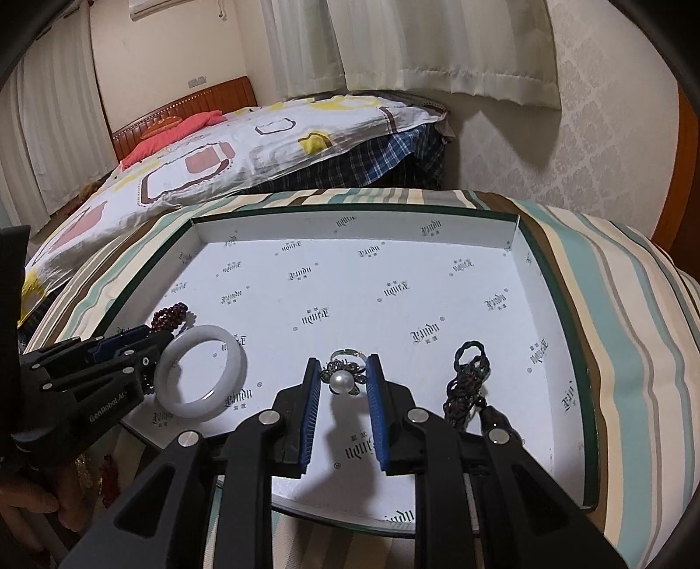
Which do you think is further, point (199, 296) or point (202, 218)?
point (202, 218)

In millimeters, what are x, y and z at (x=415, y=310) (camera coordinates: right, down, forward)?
(49, 7, 170)

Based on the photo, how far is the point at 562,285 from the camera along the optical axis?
0.518 feet

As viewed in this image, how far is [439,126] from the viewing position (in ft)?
2.210

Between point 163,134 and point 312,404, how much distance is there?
225.6 centimetres

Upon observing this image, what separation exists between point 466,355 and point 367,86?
104.5cm

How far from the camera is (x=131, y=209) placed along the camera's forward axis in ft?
1.451

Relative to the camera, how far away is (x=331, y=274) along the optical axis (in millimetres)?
204

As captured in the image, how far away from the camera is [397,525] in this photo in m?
0.084

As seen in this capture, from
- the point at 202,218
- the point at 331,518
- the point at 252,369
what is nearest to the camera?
the point at 331,518

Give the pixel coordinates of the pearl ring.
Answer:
[343,379]

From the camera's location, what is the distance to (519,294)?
16.4 centimetres

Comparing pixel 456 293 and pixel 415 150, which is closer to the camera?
pixel 456 293

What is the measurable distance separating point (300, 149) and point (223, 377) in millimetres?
585

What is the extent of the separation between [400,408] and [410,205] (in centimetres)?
16.8

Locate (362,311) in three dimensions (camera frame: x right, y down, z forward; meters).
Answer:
(0.014, 0.008, 0.175)

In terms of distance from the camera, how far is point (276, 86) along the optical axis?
4.113 ft

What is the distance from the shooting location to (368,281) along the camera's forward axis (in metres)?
0.194
